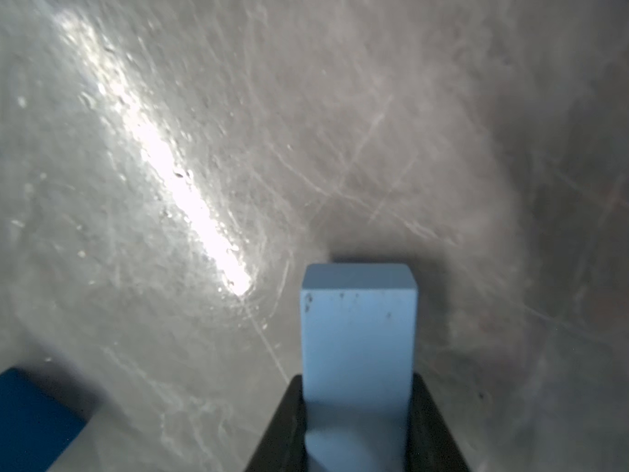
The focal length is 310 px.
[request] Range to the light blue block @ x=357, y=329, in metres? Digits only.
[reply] 0.08
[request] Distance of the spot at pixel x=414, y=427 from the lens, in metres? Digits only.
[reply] 0.08
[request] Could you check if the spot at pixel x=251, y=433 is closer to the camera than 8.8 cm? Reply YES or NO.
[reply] NO.
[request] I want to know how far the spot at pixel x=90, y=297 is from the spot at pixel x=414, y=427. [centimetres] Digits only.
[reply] 10
